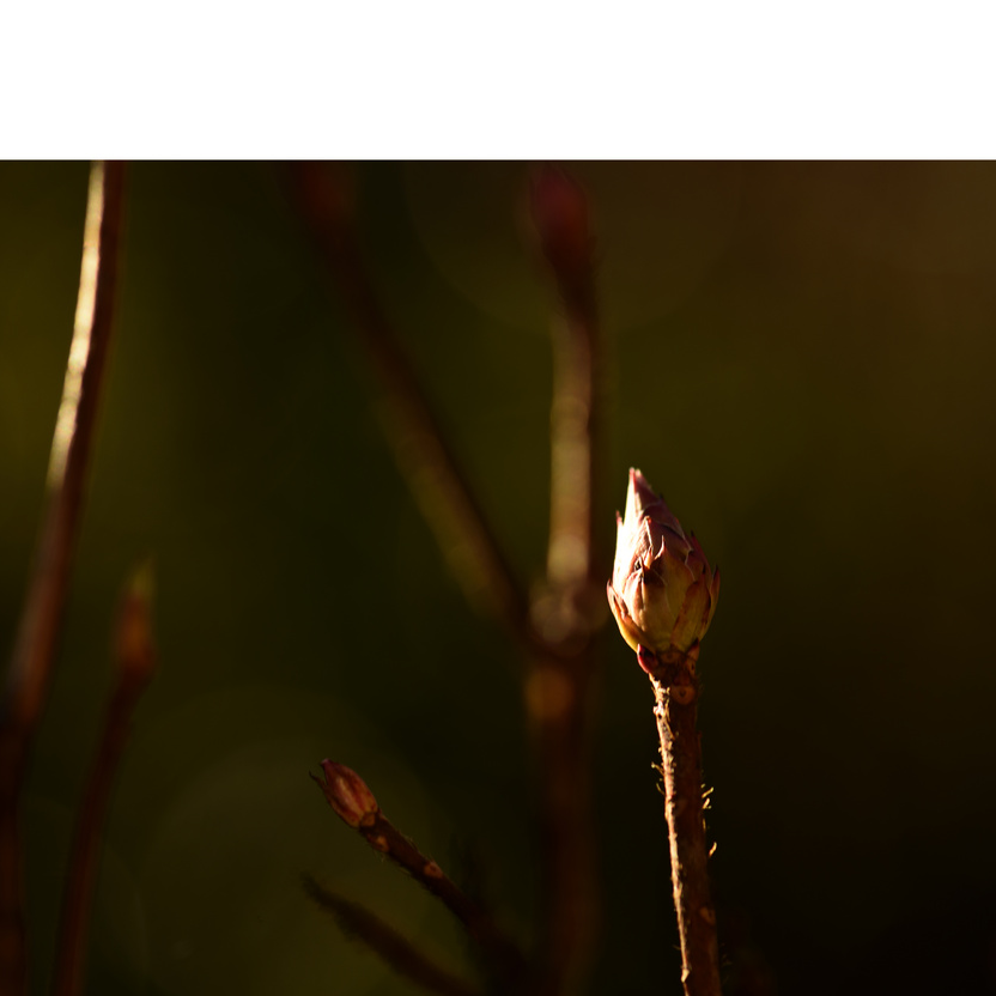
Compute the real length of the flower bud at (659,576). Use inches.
~0.6 inches

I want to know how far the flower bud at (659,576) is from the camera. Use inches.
~6.0 inches

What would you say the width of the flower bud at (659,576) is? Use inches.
~0.3 inches

